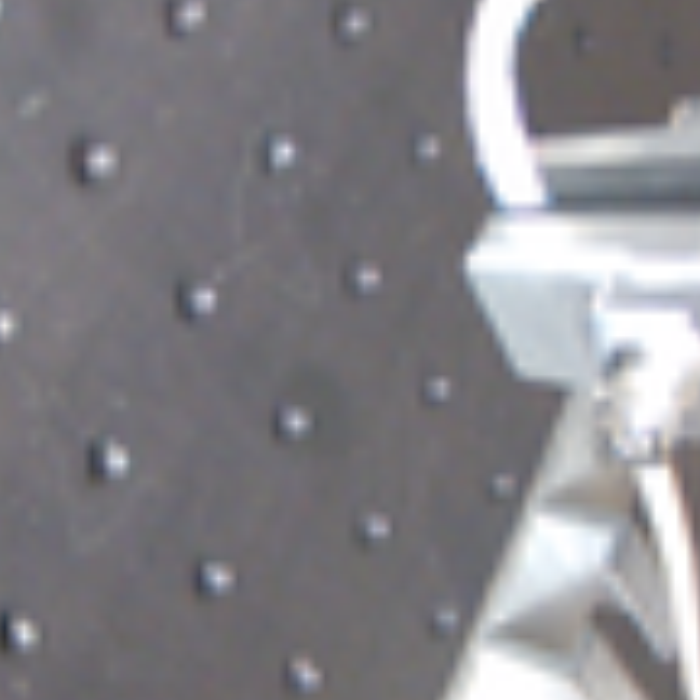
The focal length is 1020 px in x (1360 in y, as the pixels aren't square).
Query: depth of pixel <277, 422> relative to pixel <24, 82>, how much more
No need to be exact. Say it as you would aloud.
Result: Four centimetres.
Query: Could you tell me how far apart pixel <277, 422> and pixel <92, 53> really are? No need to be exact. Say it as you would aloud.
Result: Six centimetres.
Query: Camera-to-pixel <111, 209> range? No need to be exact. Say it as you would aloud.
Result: Fifteen centimetres.
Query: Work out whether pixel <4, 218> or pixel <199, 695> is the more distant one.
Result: Pixel <199, 695>.
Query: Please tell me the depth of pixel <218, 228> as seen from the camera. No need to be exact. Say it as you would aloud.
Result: Seventeen centimetres.
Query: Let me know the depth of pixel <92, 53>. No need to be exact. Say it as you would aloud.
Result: Fifteen centimetres.
